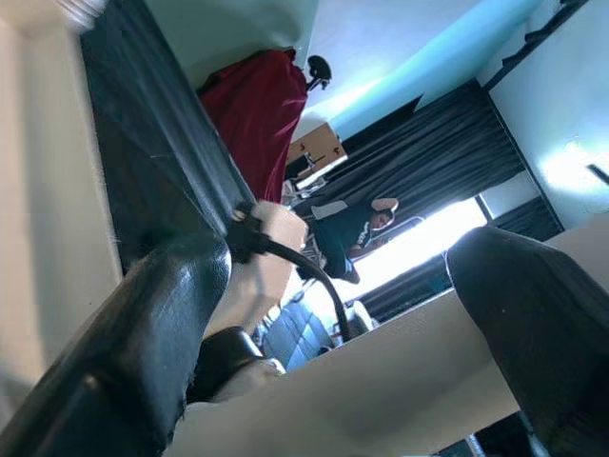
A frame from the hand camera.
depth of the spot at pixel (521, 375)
Approximately 76 mm.
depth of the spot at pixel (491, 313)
Approximately 85 mm.
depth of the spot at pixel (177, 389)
Approximately 73 mm.
